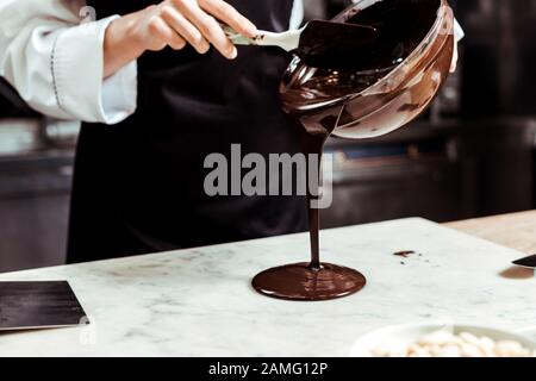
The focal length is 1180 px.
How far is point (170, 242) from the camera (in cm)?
177.8
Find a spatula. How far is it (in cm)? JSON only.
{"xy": [317, 42], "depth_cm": 140.9}
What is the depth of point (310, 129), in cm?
140.9
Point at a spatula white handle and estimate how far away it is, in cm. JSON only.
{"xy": [266, 38], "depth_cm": 141.3}
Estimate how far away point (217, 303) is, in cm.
135.9
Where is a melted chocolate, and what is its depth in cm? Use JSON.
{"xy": [309, 282], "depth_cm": 140.1}
